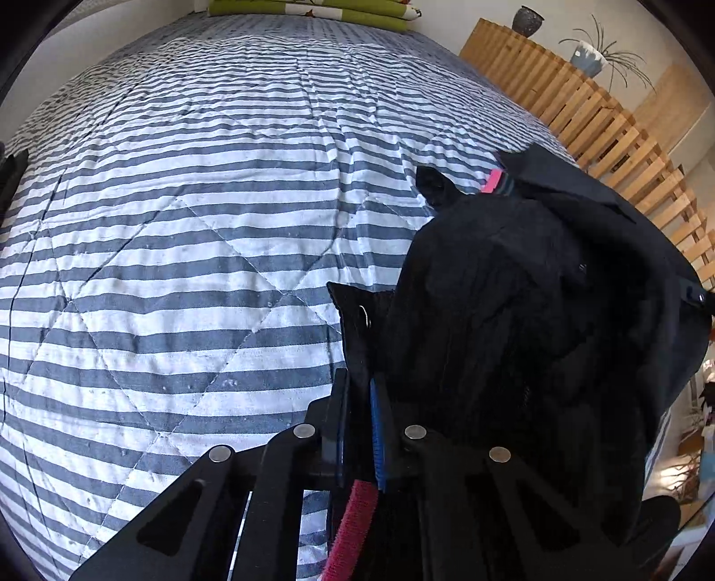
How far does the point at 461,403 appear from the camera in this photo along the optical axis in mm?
120

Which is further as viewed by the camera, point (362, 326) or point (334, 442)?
point (362, 326)

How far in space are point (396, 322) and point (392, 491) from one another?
8.4 cm

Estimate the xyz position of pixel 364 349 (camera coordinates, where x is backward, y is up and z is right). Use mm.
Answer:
(-128, -20, 3)

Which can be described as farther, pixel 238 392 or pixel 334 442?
pixel 238 392

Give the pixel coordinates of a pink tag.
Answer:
(493, 180)

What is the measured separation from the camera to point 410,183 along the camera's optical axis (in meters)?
0.213

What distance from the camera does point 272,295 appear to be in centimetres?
14.8

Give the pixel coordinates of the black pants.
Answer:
(536,313)

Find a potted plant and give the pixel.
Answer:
(589, 56)

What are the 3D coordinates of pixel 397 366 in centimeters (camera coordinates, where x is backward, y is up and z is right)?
(-12.9, -2.9, 1.9)

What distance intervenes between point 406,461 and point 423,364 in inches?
2.46

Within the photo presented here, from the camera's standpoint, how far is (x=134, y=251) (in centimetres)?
13.2

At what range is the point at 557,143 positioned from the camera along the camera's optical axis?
19.47 inches

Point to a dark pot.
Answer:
[527,19]

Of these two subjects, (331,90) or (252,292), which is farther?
(331,90)

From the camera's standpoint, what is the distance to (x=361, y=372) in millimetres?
121

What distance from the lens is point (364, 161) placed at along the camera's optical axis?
0.208 meters

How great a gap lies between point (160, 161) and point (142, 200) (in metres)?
0.045

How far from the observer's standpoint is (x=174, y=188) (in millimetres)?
156

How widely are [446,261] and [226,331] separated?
0.123m
